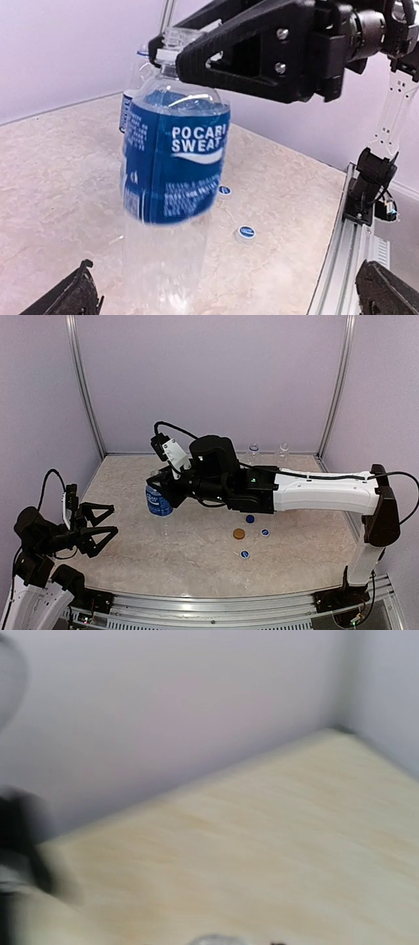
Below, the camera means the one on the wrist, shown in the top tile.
the metal rail at (340,272) distance along gripper axis (millimeters) = 242
